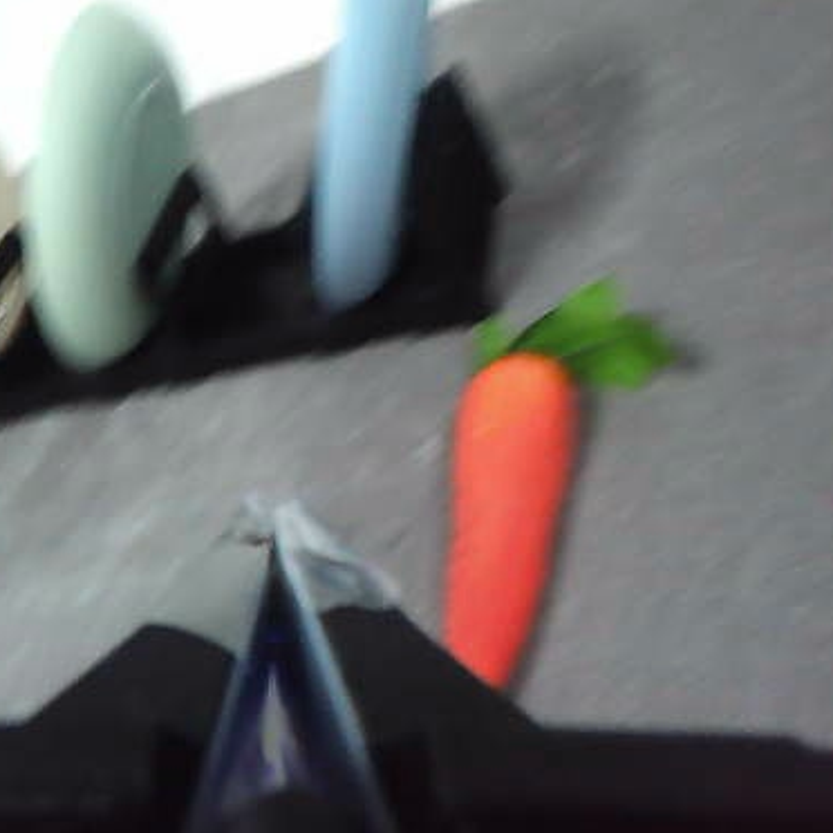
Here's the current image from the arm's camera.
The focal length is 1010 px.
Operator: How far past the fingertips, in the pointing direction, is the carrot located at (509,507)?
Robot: 18.5cm
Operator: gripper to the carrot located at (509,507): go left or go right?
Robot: right
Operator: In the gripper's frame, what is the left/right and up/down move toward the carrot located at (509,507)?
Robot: 8.1cm right, 10.8cm down
